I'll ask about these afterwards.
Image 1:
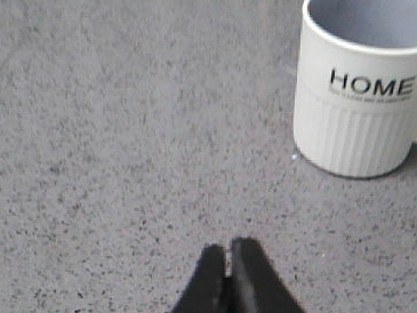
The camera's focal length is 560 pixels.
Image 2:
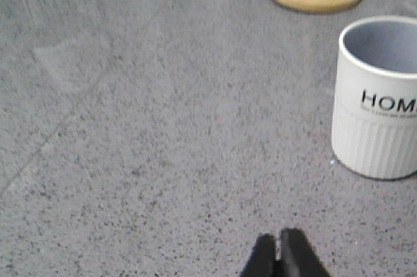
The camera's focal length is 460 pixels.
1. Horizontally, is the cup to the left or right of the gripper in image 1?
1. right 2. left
1.
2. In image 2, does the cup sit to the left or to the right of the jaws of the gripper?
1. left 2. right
2.
